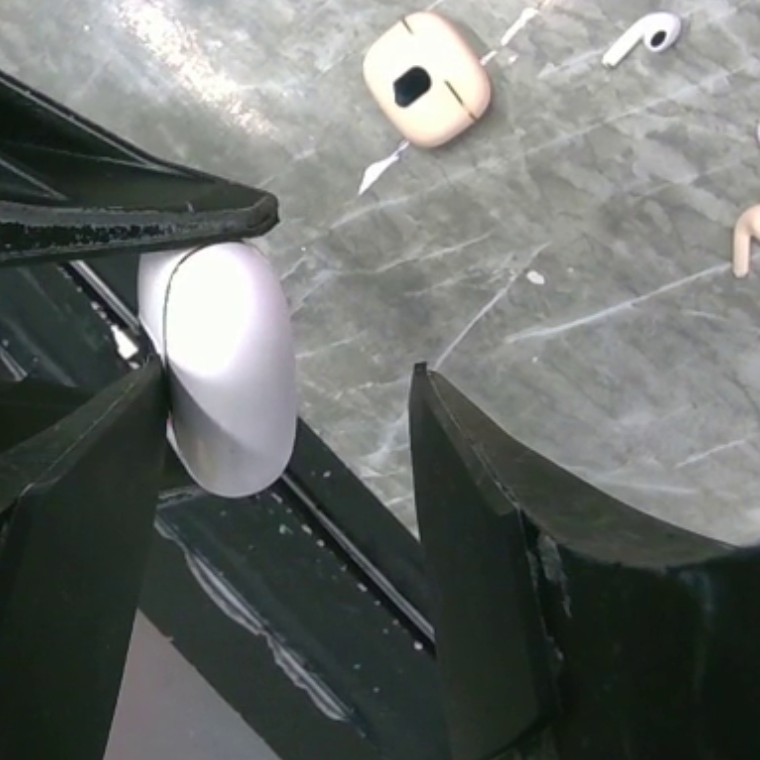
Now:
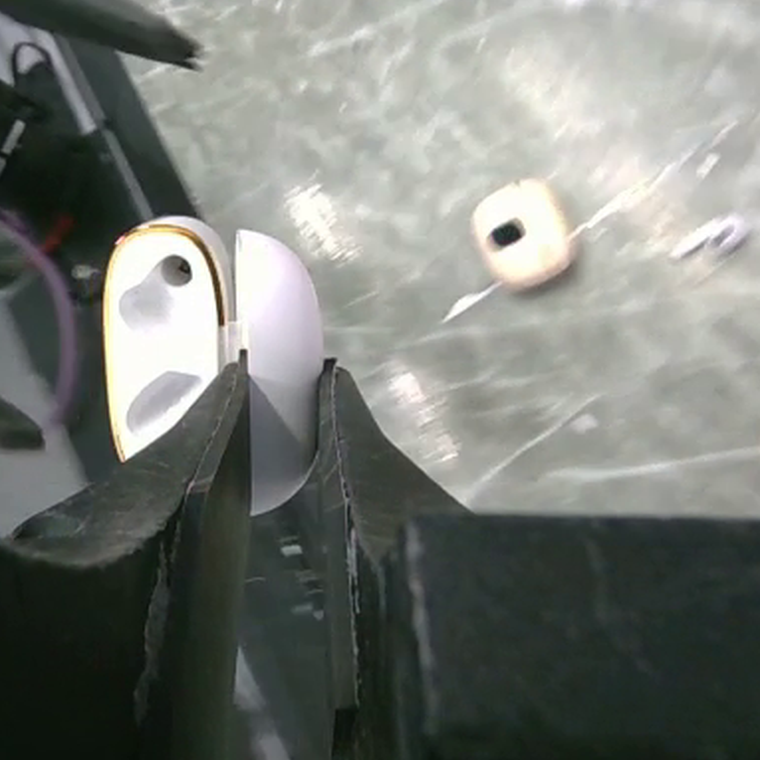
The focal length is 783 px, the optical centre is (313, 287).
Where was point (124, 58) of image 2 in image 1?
out of view
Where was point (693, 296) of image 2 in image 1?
[631, 112]
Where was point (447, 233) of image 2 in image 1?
[333, 92]
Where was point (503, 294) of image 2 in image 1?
[416, 154]
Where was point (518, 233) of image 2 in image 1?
[423, 83]
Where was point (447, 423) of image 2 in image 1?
[382, 312]
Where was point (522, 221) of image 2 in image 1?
[425, 68]
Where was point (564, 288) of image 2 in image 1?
[485, 132]
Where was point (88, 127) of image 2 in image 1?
out of view
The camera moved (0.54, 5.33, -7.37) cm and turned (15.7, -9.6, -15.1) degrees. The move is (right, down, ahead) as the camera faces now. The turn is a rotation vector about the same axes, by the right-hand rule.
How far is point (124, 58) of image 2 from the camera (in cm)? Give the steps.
Same point in image 1: out of view, so can't triangulate
Depth by eye ≈ 57.4 cm
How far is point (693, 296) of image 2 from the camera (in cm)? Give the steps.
Same point in image 1: (631, 112)
Lens distortion: small
Without the rotation = (631, 112) rotated by (-15.7, 9.6, 15.1) degrees = (802, 436)
Disparity in y = 436 - 296 = 140 px
Pixels from centre = 436 - 287 = 149 px
Depth = (focal length × move down - pixels from centre × move ahead) / disparity = (783 × 5.33 - 149 × (-7.37)) / 140 = (4173.39 - (-1098.13)) / 140 = 5271.52 / 140 = 37.7 cm
